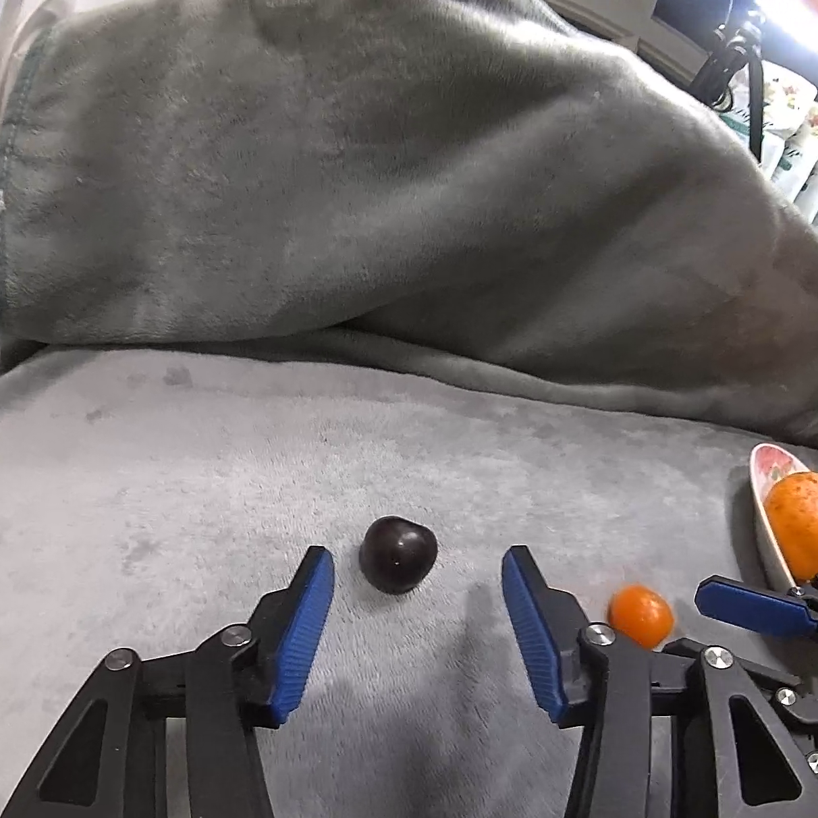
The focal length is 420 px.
**Question:** How wide is the dark plum at x=398, y=553, for grasping purposes?
(a) 4.6 cm
(b) 2.4 cm
**Answer:** (b)

**Question:** What distance is the dark plum at x=398, y=553 from the camera at?
(a) 12.8 cm
(b) 27.7 cm
(c) 5.9 cm
(d) 2.7 cm
**Answer:** (a)

**Question:** How far back from the lens is the grey blanket at x=469, y=193?
(a) 7.9 cm
(b) 4.3 cm
(c) 14.4 cm
**Answer:** (c)

